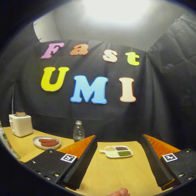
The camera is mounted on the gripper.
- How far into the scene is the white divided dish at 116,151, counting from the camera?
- 39.0 cm
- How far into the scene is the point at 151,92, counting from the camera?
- 78.8 cm
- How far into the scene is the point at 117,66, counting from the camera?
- 88.4 cm
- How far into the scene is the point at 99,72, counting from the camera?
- 85.5 cm
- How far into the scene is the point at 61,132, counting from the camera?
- 72.1 cm
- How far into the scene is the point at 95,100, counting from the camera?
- 79.3 cm
